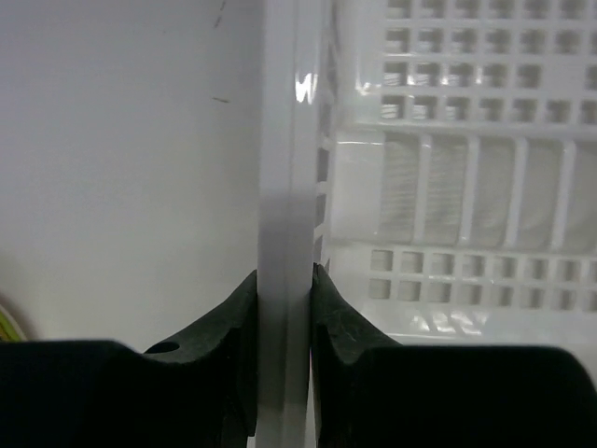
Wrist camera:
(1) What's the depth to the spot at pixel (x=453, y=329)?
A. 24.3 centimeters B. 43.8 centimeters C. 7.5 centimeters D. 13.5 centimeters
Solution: A. 24.3 centimeters
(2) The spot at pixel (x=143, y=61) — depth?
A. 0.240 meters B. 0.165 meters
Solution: A. 0.240 meters
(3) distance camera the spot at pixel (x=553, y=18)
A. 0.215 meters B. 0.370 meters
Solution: A. 0.215 meters
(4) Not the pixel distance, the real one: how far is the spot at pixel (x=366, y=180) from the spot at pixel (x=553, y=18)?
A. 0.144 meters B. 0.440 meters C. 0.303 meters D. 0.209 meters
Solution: A. 0.144 meters
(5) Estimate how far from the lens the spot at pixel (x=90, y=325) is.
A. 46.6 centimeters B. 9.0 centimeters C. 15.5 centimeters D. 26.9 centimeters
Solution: D. 26.9 centimeters
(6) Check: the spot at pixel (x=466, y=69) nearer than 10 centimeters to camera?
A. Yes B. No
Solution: B. No
